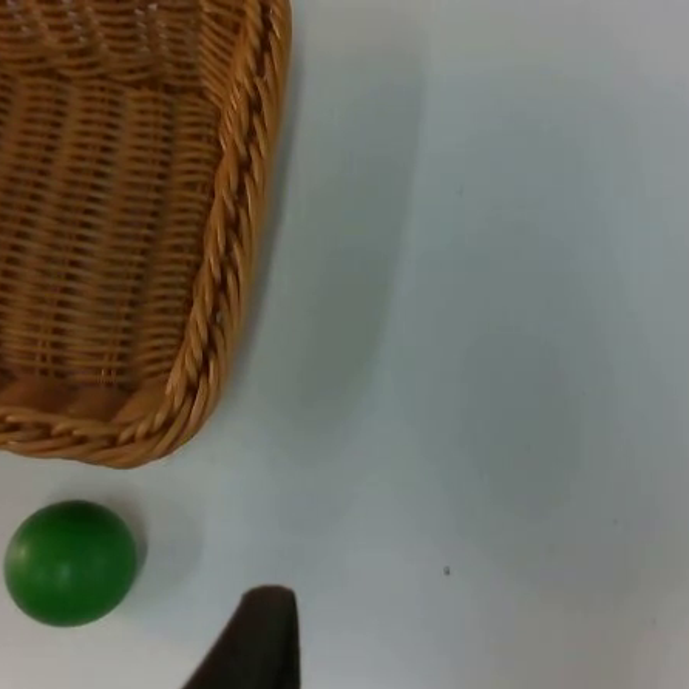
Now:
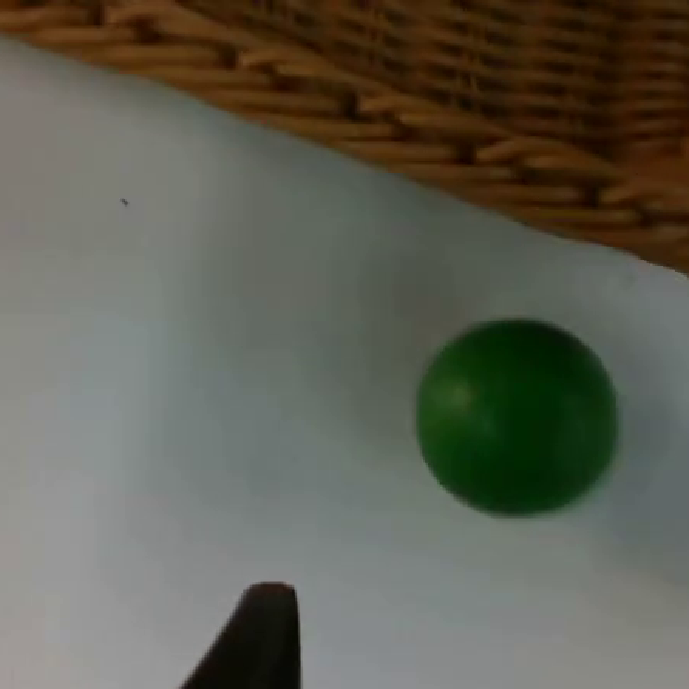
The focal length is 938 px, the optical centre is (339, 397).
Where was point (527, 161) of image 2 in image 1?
[7, 418]
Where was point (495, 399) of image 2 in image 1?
[41, 554]
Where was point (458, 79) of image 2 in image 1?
[37, 358]
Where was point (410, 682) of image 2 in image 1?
out of view
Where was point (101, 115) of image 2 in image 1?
out of view
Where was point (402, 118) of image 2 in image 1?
out of view
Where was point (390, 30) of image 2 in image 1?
out of view
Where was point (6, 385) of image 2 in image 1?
out of view
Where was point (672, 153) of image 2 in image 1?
[166, 383]
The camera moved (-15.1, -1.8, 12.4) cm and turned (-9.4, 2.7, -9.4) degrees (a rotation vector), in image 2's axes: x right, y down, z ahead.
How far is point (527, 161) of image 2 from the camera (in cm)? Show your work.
Match in image 1: (7, 418)
Lens distortion: small
With the camera's turn undone = (7, 418) rotated by (9.4, -2.7, 9.4) degrees = (-35, 202)
Shift in x = -35 - 527 = -562 px
Pixels from centre = -35 - 339 = -374 px
Depth = (focal length * move right - pixels from centre * move ahead) / shift = (938 * (-15.1) - (-374) * 12.4) / (-562) = (-14163.8 - (-4637.6)) / (-562) = -9526.2 / (-562) = 17.0 cm
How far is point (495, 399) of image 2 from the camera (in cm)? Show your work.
Match in image 1: (41, 554)
Lens distortion: small
With the camera's turn undone = (41, 554) rotated by (9.4, -2.7, 9.4) degrees = (-15, 346)
Shift in x = -15 - 495 = -510 px
Pixels from centre = -15 - 339 = -354 px
Depth = (focal length * move right - pixels from centre * move ahead) / shift = (938 * (-15.1) - (-354) * 12.4) / (-510) = (-14163.8 - (-4389.6)) / (-510) = -9774.2 / (-510) = 19.2 cm
